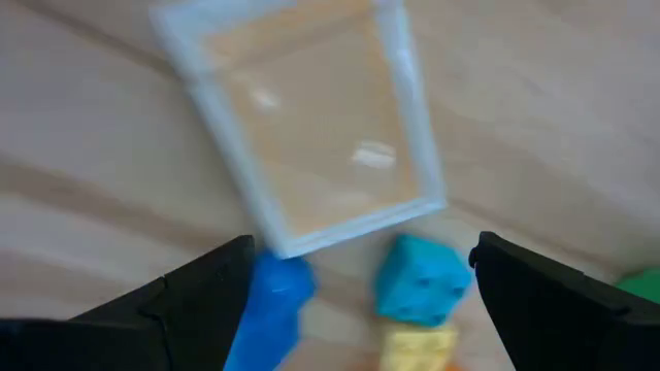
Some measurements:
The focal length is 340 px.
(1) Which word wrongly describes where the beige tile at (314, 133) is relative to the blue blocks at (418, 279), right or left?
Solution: Right.
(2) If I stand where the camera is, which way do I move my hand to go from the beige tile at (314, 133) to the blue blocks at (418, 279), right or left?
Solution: Right.
